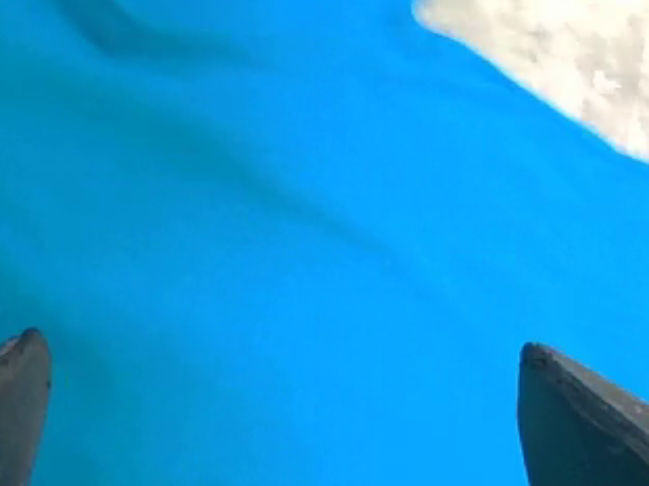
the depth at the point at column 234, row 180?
I'd estimate 33.4 cm.

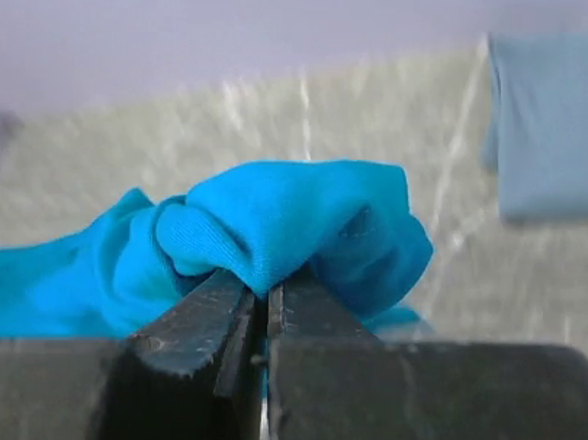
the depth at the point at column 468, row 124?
I'd estimate 64.9 cm.

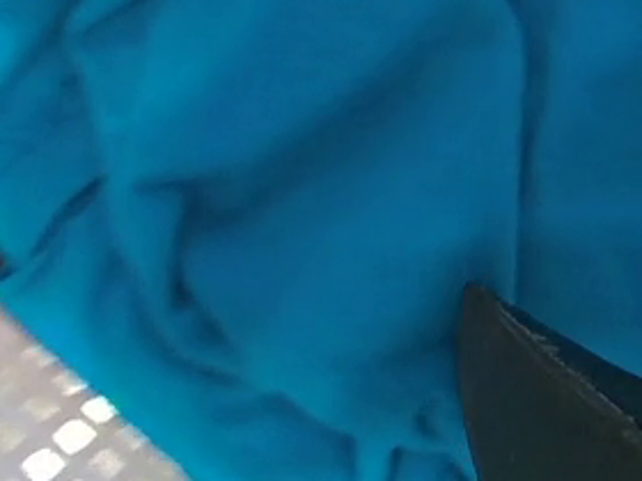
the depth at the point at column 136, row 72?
I'd estimate 15.2 cm.

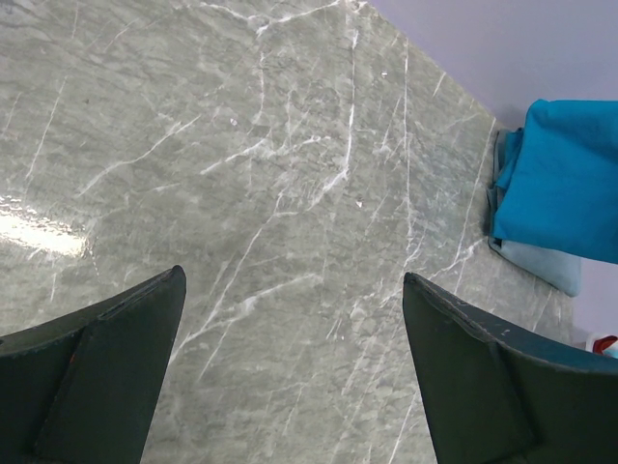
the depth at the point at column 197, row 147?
I'd estimate 35.2 cm.

